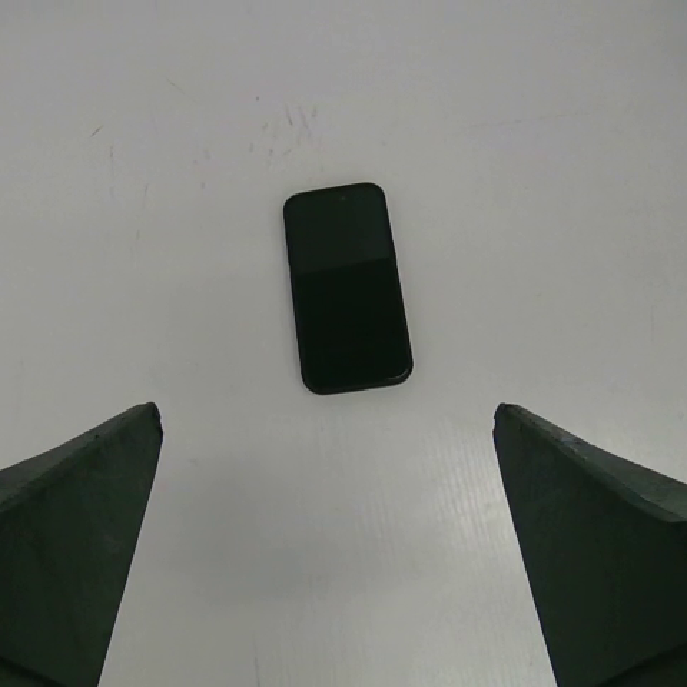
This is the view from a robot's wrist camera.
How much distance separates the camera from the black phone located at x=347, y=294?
39.1 centimetres
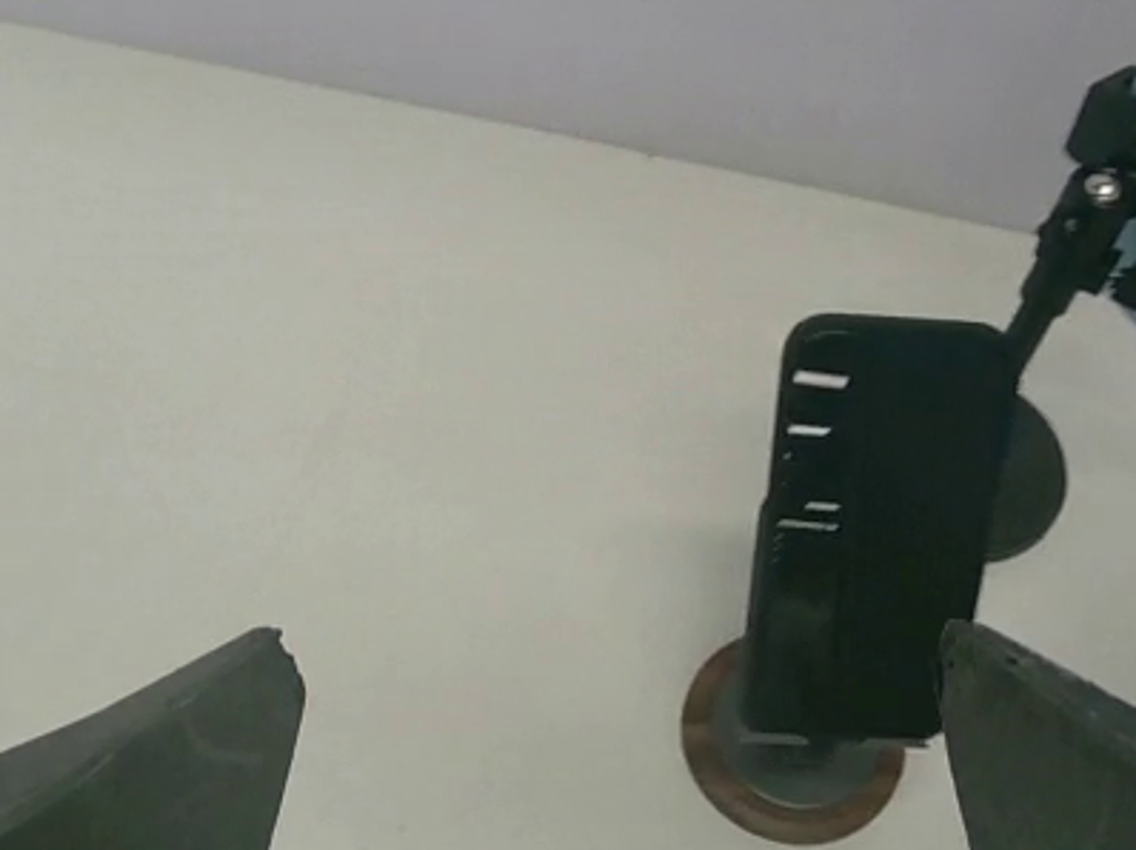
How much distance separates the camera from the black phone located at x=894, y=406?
35.4 centimetres
